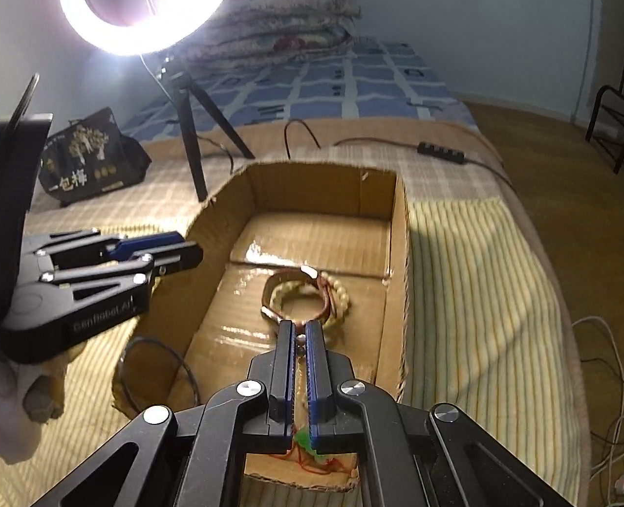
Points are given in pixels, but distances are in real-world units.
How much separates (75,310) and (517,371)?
0.944ft

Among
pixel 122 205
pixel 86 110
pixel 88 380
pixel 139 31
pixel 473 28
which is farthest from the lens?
pixel 473 28

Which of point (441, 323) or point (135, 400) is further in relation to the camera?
point (441, 323)

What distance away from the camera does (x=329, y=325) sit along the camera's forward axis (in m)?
0.232

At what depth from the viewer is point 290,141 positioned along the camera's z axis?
457 millimetres

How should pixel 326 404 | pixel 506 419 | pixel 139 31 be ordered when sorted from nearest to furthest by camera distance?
pixel 326 404 → pixel 506 419 → pixel 139 31

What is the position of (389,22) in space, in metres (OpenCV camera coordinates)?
(0.385, -1.106, 1.099)

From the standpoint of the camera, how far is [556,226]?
2.305ft

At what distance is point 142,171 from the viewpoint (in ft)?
1.494

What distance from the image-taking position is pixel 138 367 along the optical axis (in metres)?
0.177

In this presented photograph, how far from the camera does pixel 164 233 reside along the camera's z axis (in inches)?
7.88

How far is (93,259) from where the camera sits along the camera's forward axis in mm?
166

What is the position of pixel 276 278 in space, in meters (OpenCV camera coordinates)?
(-0.030, 0.021, 0.250)

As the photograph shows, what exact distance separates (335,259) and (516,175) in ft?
3.231

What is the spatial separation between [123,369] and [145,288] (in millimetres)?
82

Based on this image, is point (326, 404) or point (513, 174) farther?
point (513, 174)

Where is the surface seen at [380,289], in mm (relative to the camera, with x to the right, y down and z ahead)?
(59, 31, 254)

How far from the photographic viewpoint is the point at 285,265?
279mm

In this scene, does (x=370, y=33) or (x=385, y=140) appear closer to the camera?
(x=385, y=140)

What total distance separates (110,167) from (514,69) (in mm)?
1819

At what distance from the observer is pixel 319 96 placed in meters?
0.647

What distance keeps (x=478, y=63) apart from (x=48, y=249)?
177.2 centimetres

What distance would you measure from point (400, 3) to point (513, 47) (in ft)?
2.135
